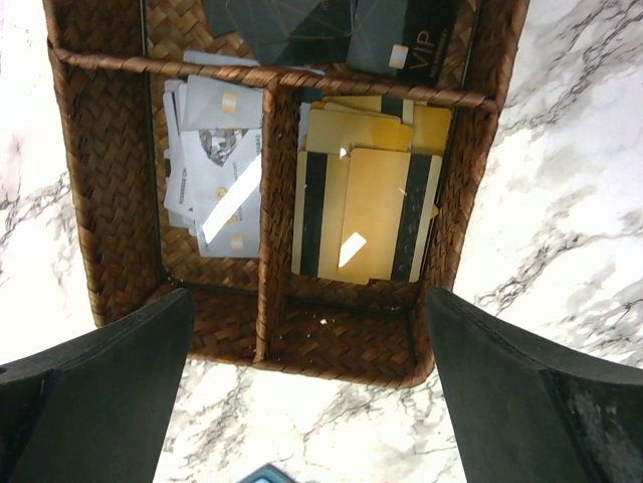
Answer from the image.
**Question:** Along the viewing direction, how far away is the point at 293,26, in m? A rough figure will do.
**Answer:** Roughly 0.22 m from the viewpoint.

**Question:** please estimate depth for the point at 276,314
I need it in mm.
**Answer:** I'd say 239 mm.

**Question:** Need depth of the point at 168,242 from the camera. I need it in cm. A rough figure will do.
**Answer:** The camera is 28 cm from the point at 168,242.

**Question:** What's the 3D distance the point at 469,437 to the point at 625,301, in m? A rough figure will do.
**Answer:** I get 0.24 m.

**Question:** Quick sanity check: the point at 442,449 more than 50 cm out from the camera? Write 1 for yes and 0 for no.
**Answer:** 0

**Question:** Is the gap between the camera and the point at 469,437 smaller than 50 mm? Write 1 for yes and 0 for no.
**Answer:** 0

